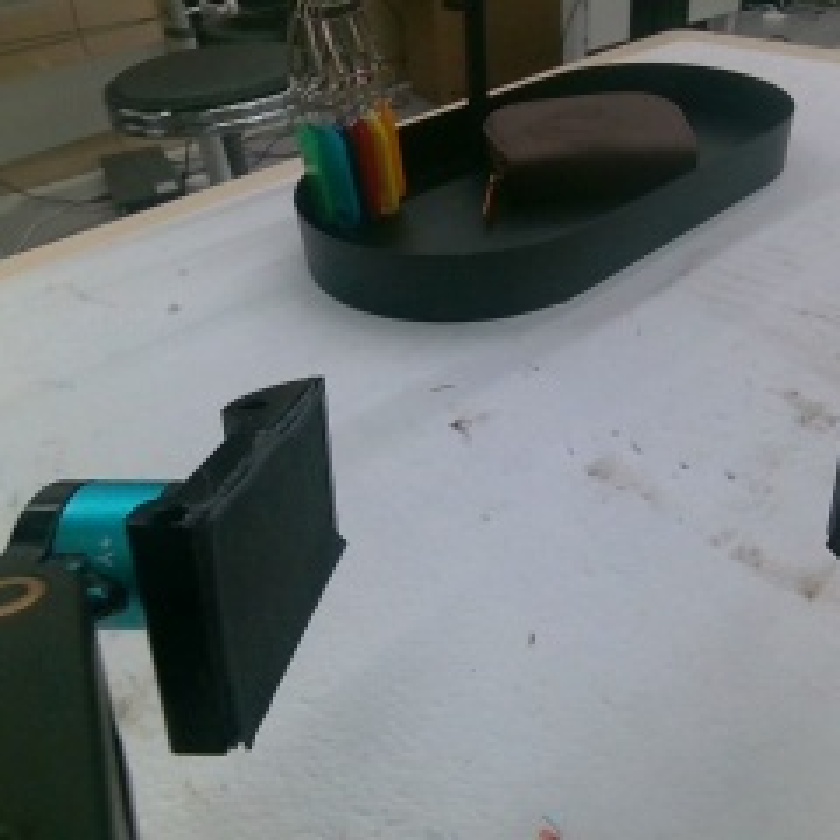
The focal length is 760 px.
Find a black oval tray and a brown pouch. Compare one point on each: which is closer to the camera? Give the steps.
Black oval tray: pixel (428, 267), depth: about 29.0 cm
Brown pouch: pixel (586, 148), depth: about 37.9 cm
Depths: 29.0 < 37.9
Answer: black oval tray
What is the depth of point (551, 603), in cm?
19.7
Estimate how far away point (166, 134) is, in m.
1.03
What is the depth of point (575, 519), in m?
0.22
